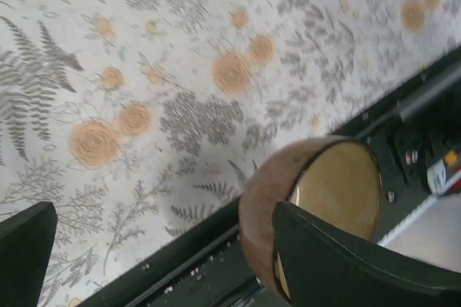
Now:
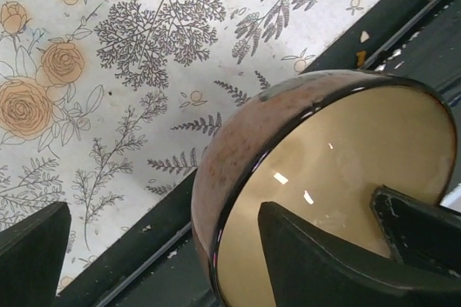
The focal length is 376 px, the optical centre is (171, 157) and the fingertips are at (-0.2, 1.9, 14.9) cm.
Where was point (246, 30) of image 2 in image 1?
[251, 132]
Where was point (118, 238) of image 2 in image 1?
[130, 268]
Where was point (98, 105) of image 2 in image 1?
[149, 156]
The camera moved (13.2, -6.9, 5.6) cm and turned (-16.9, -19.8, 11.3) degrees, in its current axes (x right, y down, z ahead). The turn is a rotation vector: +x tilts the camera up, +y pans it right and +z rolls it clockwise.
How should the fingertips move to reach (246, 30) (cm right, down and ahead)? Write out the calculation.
In image 1: (251, 132)
Lens distortion: small
With the camera's turn undone = (251, 132) rotated by (16.9, 19.8, -11.3) degrees = (397, -34)
Shift in x = 397 − 246 = 151 px
Pixels from centre = 397 − 171 = 226 px
Depth = (focal length × move right − pixels from centre × move ahead) ÷ shift = (376 × 13.2 − 226 × 5.6) ÷ 151 = (4963.2 − 1265.6) ÷ 151 = 3697.6 ÷ 151 = 24.5 cm
Right of the camera = (x − centre x) × depth ÷ focal length = (246 − 171) × 24.5 ÷ 376 = 4.9 cm
Down from the camera = (y − centre y) × depth ÷ focal length = (30 − 157) × 24.5 ÷ 376 = -8.3 cm
Offset = (right, down, depth) − fingertips = (4.9, -8.3, 24.5) − (-0.2, 1.9, 14.9) = (5.1, -10.2, 9.6) cm
Between the fingers? no
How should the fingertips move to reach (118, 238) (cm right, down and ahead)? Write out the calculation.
In image 1: (130, 268)
Lens distortion: small
With the camera's turn undone = (130, 268) rotated by (16.9, 19.8, -11.3) degrees = (273, 148)
Shift in x = 273 − 118 = 155 px
Pixels from centre = 273 − 171 = 102 px
Depth = (focal length × move right − pixels from centre × move ahead) ÷ shift = (376 × 13.2 − 102 × 5.6) ÷ 155 = (4963.2 − 571.2) ÷ 155 = 4392 ÷ 155 = 28.3 cm
Right of the camera = (x − centre x) × depth ÷ focal length = (118 − 171) × 28.3 ÷ 376 = -4.0 cm
Down from the camera = (y − centre y) × depth ÷ focal length = (238 − 157) × 28.3 ÷ 376 = 6.1 cm
Offset = (right, down, depth) − fingertips = (-4.0, 6.1, 28.3) − (-0.2, 1.9, 14.9) = (-3.8, 4.2, 13.4) cm
Between the fingers? no
